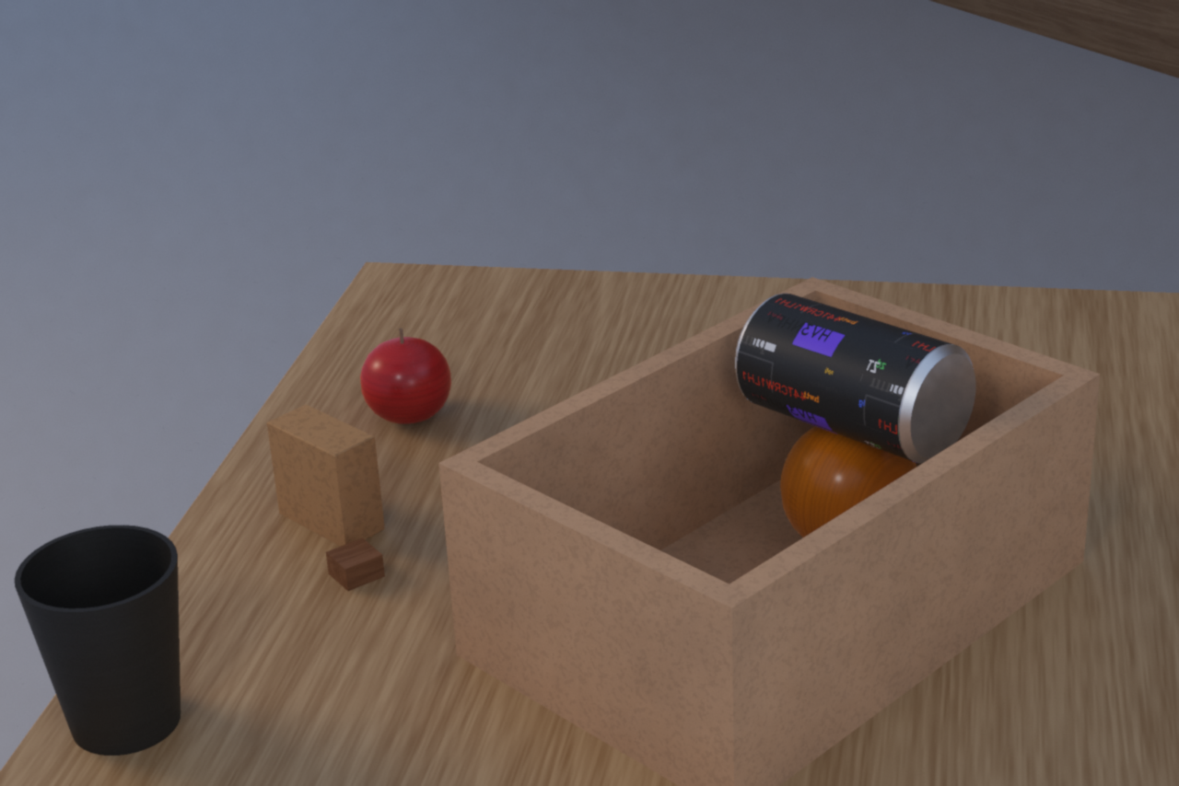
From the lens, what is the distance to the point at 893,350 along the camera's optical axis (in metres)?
1.02

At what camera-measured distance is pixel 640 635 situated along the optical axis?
92.0 centimetres

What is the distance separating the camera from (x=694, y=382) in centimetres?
110.1

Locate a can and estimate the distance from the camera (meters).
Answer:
(856,376), 1.025 meters

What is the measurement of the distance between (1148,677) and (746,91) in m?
2.90

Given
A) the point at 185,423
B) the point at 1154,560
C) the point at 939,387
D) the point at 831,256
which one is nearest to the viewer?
the point at 939,387

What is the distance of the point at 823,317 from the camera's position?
3.475ft

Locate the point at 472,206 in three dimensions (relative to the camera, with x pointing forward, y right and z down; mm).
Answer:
(3340, -201, -322)

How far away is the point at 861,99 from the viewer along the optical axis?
373.7 centimetres

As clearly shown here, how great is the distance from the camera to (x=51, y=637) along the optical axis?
94.3 centimetres

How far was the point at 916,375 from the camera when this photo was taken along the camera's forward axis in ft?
3.30

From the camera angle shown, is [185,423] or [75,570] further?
[185,423]

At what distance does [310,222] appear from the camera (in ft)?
10.86

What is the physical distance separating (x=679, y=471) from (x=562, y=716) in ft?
0.60

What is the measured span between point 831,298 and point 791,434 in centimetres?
9.1

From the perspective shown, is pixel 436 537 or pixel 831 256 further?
pixel 831 256

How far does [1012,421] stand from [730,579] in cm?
19.0

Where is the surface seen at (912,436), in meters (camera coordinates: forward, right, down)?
(1.013, 0.169, 0.023)
